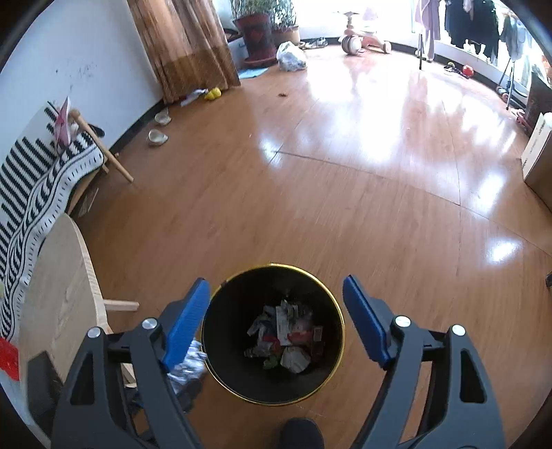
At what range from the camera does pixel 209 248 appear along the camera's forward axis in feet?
2.299

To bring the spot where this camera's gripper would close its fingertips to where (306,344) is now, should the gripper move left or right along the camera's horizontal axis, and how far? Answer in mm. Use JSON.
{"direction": "right", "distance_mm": 68}

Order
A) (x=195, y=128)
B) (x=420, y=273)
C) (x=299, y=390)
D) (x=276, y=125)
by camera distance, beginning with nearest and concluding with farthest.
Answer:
(x=299, y=390), (x=420, y=273), (x=276, y=125), (x=195, y=128)

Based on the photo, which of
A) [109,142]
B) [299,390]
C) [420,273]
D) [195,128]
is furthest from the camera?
[109,142]

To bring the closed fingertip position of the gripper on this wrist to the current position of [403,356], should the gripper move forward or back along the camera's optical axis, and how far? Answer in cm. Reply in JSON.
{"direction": "back", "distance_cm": 7.5}

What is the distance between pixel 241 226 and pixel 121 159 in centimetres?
141.1

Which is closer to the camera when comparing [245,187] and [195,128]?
[245,187]

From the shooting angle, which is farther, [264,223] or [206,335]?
[264,223]

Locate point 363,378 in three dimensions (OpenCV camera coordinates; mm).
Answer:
(222, 391, 403)

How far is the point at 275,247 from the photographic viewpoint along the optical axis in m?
0.650

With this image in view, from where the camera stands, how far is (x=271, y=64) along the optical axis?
1.575 meters

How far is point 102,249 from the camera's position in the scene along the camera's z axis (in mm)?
853

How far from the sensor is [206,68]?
1270mm

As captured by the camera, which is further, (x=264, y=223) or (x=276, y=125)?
(x=276, y=125)

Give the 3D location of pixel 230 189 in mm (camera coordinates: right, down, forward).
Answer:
(-183, -145, 816)

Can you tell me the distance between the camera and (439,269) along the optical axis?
1.607 ft

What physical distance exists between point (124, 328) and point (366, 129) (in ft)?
4.463

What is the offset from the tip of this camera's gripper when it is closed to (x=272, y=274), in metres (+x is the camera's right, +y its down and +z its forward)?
(-0.009, 0.052, 0.247)

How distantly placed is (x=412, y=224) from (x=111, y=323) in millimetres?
1223

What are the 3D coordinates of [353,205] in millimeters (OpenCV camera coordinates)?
(254, -68, 665)

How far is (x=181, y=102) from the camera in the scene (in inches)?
61.40

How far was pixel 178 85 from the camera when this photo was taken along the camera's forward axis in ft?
4.826

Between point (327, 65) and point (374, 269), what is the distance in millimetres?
1703

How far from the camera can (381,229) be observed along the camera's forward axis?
600mm

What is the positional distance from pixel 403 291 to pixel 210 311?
0.494m

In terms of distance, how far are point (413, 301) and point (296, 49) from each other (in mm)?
1918

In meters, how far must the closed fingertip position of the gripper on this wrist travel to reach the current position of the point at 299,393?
0.273
